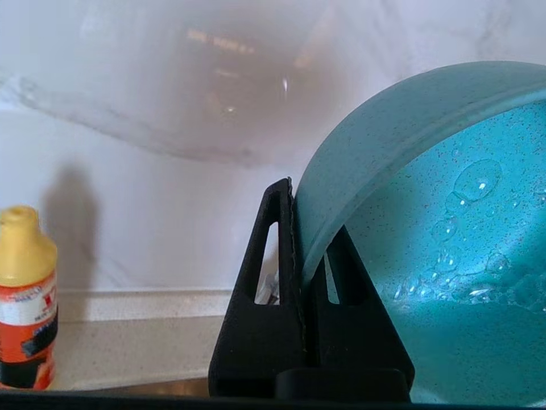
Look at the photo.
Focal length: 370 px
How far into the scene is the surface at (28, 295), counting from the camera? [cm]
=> 29.7 cm
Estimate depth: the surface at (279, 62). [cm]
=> 39.9 cm
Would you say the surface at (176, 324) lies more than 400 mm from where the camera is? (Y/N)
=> Y
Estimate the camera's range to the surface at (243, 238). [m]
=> 0.503 m
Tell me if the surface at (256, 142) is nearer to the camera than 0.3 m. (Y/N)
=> N
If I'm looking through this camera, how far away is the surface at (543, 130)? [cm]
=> 12.5 cm
